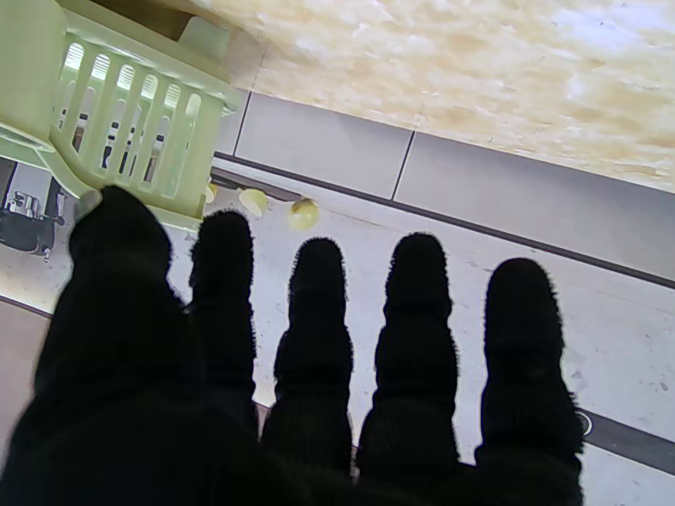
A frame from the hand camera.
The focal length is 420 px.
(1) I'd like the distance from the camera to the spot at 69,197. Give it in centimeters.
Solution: 64.5 cm
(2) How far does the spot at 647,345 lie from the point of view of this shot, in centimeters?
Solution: 49.8 cm
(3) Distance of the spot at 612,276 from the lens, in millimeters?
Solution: 507 mm
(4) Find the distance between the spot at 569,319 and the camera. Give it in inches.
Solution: 20.3 in
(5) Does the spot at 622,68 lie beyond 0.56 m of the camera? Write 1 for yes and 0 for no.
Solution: 0
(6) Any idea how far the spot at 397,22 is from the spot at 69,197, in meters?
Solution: 0.583 m
